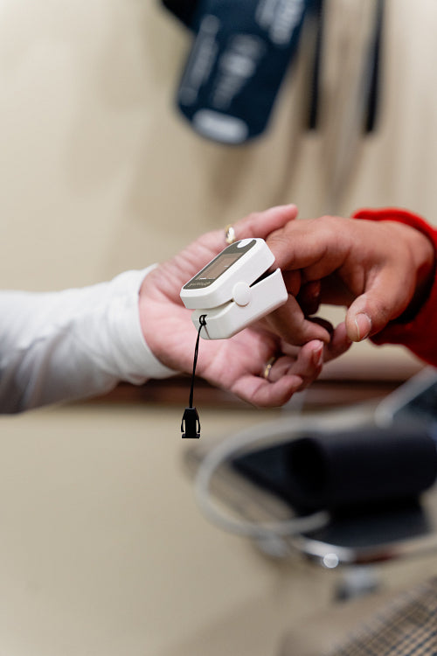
In the real scene, the white pulse oximeter at pixel (235, 289) and the black cord lanyard at pixel (190, 410) are separated by 3.3 in, point to point.
The distance separating the surface at (57, 219) and the pulse oximeter display screen at pixel (213, 270) is roughly 7.4 in.
Along the camera's viewing axis, the black cord lanyard is 19.8 in out.
Of the white pulse oximeter at pixel (235, 289) and the surface at (57, 219), the one with the larger depth is the surface at (57, 219).
From where the picture was taken, the pulse oximeter display screen is about 18.6 in away.
The surface at (63, 48) sits 23.7 in from the camera.
Seen from the camera, the surface at (6, 536) lies at a depth of 24.1 in.
The surface at (163, 322) appears at a camera distance of 21.7 in.
